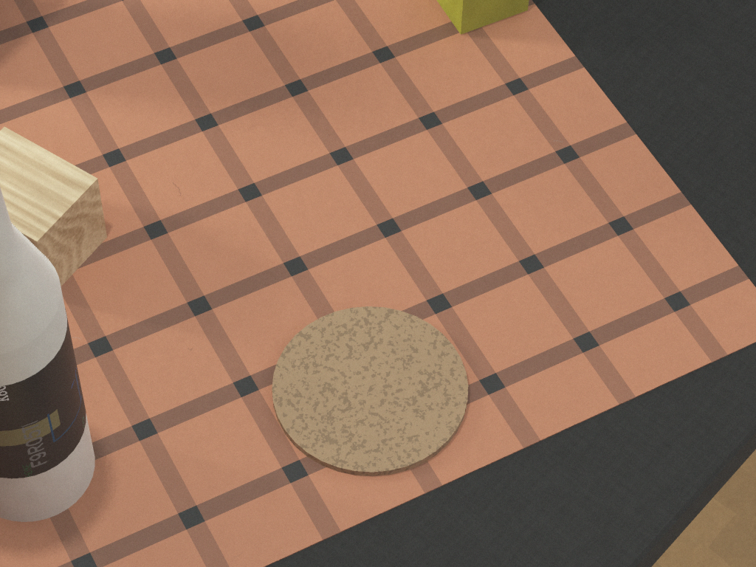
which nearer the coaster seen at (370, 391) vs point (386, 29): the coaster seen at (370, 391)
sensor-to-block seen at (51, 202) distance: 95.6 centimeters
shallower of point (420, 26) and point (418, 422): point (418, 422)
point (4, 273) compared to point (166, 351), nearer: point (4, 273)
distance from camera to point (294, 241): 100.4 centimeters
